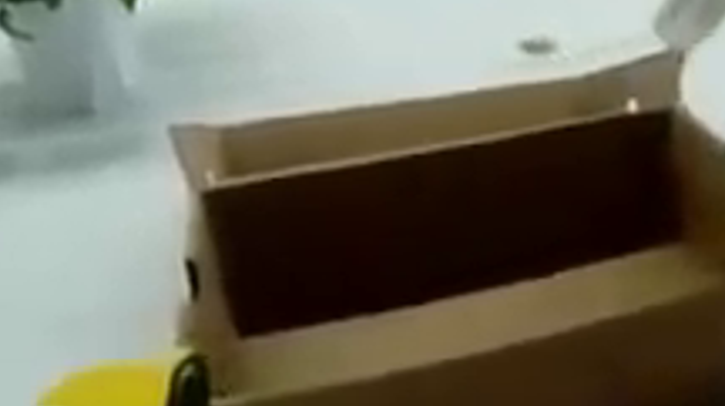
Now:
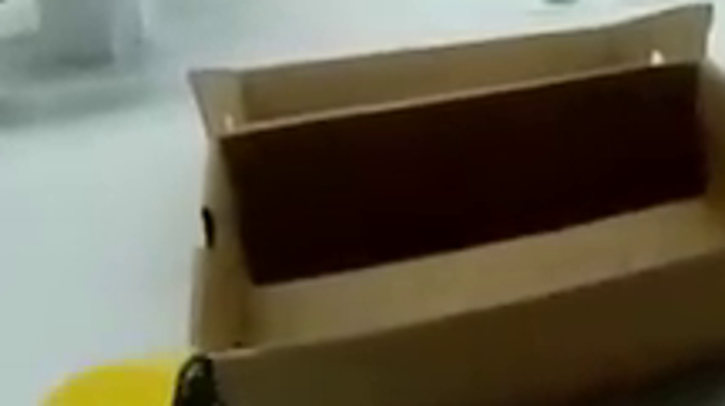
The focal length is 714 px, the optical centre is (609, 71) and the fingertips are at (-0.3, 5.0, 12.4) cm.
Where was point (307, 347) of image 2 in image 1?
[291, 396]
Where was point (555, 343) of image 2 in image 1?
[537, 389]
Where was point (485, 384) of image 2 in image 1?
out of view
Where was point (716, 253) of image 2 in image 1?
[696, 295]
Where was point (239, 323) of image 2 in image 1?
[224, 374]
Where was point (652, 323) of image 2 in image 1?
[633, 367]
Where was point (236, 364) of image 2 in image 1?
out of view
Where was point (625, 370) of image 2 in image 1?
out of view
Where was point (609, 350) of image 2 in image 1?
[591, 394]
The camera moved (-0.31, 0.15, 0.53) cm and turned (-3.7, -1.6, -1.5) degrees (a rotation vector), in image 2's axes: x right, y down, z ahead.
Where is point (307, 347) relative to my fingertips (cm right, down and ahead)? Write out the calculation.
Same point in image 1: (291, 396)
Lens distortion: too large to triangulate
Depth ≈ 22.8 cm
Right of the camera ≈ -11.0 cm
Down from the camera ≈ 10.0 cm
From the fingertips = (right, down, depth) − fingertips = (-11.0, 10.0, 22.8) − (-0.3, 5.0, 12.4) = (-10.7, 5.0, 10.4) cm
If I closed now, would that point be between the fingertips? no
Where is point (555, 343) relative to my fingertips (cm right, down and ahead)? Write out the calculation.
Same point in image 1: (537, 389)
Lens distortion: too large to triangulate
Depth ≈ 27.6 cm
Right of the camera ≈ -2.2 cm
Down from the camera ≈ 11.1 cm
From the fingertips = (right, down, depth) − fingertips = (-2.2, 11.1, 27.6) − (-0.3, 5.0, 12.4) = (-1.9, 6.1, 15.2) cm
If I closed now, would that point be between the fingertips? no
